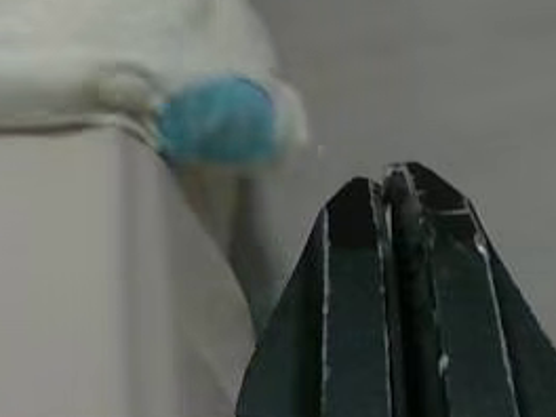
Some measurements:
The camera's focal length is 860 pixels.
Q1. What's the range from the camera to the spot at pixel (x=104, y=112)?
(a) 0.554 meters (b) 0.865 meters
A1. (a)

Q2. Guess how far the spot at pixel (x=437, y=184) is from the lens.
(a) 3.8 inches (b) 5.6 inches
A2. (a)

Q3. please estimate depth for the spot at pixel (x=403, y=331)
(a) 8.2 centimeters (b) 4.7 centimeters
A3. (a)

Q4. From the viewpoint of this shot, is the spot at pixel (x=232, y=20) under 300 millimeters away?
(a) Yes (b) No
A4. (b)

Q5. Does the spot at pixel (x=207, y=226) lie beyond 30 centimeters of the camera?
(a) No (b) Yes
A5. (b)

